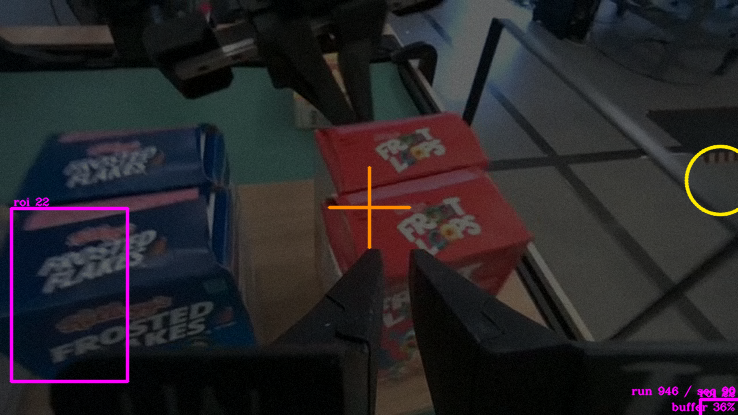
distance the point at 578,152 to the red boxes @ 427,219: 2057 millimeters
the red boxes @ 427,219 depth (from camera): 137 millimeters
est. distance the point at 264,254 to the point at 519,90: 2387 millimeters
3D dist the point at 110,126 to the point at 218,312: 398 millimeters
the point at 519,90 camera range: 2305 millimeters
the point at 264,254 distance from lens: 273 millimeters
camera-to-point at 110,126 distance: 426 millimeters
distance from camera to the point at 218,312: 135 millimeters
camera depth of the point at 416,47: 562 millimeters
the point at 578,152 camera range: 1889 millimeters
